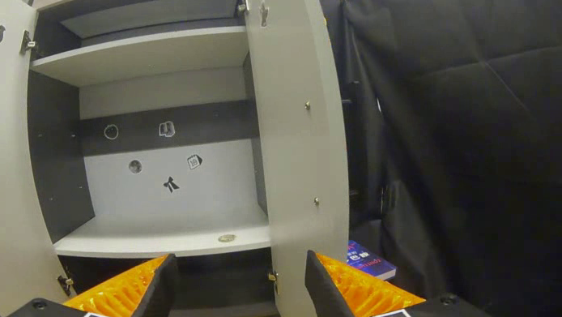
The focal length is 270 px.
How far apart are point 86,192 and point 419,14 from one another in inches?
49.63

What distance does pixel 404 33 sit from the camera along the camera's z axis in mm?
802

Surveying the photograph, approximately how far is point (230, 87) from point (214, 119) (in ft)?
0.36

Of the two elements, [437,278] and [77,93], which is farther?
[437,278]

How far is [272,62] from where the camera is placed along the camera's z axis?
1.031 ft

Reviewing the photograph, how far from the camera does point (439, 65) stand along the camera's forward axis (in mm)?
699

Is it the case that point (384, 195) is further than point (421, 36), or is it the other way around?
point (384, 195)

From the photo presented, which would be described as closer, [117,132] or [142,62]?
[142,62]

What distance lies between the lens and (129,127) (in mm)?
610

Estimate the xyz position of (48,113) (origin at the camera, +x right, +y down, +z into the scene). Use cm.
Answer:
(-50.8, -11.0, 39.3)

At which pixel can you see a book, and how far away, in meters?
(368,261), 0.690 meters

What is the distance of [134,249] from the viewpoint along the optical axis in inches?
16.63

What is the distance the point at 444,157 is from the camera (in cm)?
79.5

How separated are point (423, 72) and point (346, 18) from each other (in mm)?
595

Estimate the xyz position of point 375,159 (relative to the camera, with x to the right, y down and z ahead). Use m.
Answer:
(0.427, 0.007, 1.118)

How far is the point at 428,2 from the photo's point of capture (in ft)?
2.08

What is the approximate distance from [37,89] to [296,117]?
0.53 metres

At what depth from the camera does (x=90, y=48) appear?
13.25 inches
